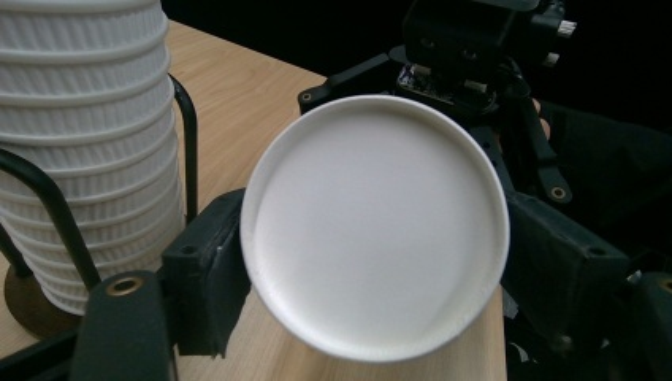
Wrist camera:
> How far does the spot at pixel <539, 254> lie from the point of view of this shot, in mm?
76 mm, roughly.
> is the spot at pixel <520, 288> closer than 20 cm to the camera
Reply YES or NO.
YES
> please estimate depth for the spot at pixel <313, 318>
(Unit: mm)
About 76 mm.
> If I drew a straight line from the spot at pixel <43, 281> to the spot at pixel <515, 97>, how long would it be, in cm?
Estimated: 24.9 cm.
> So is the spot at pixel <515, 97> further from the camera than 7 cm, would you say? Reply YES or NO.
YES
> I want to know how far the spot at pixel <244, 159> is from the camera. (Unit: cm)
It's roughly 33.7 cm from the lens.
